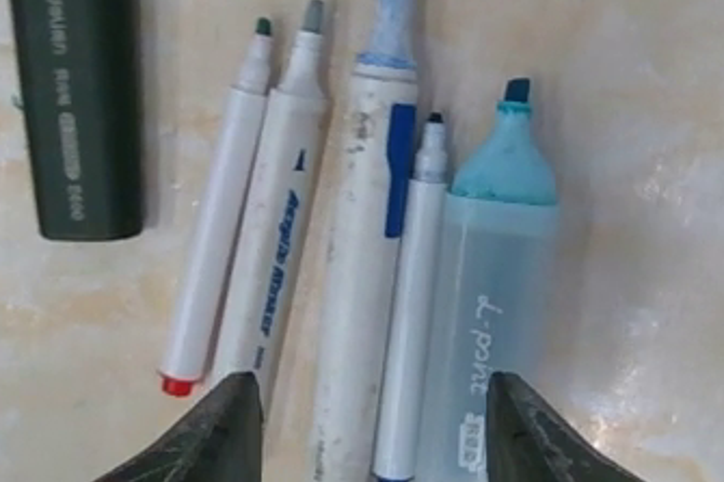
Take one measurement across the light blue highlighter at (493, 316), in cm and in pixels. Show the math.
Real size ≈ 2.2 cm
Opposite edges: (435, 309), (540, 323)
Size in pixels = √((540 − 435)² + (323 − 309)²) = 106 px
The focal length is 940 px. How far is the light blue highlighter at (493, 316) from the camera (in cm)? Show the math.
Distance = focal length × real size ÷ size in pixels = 940 × 2.2 ÷ 106 = 19.5 cm
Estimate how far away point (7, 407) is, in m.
0.230
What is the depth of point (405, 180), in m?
0.194
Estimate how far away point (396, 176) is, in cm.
19.3
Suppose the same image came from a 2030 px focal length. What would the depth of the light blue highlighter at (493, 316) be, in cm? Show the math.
Distance = focal length × real size ÷ size in pixels = 2030 × 2.2 ÷ 106 = 42.1 cm
